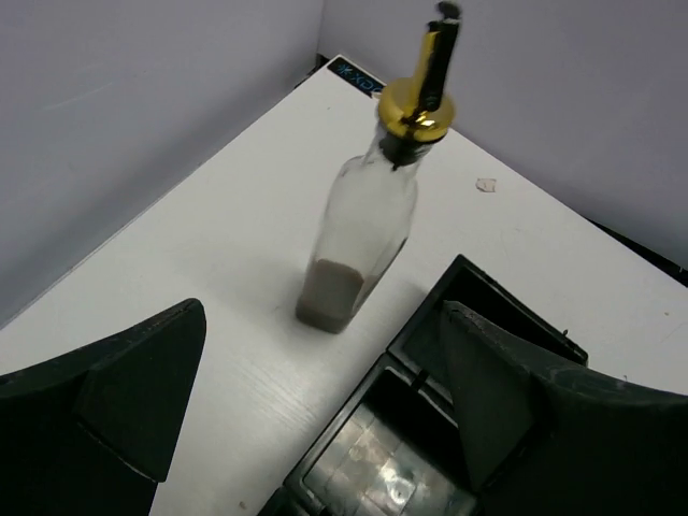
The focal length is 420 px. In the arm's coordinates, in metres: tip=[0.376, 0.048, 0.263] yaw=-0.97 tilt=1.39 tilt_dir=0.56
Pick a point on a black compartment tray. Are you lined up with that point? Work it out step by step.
Black compartment tray: pixel (430, 429)
Going straight down, the gripper lands at: (263, 416)
Gap right in the picture ≈ 0.132 m
Gap up in the picture ≈ -0.012 m
Picture right, in the arm's axes = (cos(yaw), sin(yaw)) = (cos(-0.97), sin(-0.97)) = (0.565, -0.825)
Picture up, in the arm's axes = (-sin(yaw), cos(yaw)) = (0.825, 0.565)
Move = gap right · picture right + gap up · picture up = 0.132 · (0.565, -0.825) + (-0.012) · (0.825, 0.565) = (0.065, -0.116) m
Target = tip + move = (0.376, 0.048) + (0.065, -0.116) = (0.441, -0.068) m
Distance to move = √(0.065² + (-0.116)²) = 0.133 m
Lined up (within 0.02 m)? 0.133 ≥ 0.02, so no
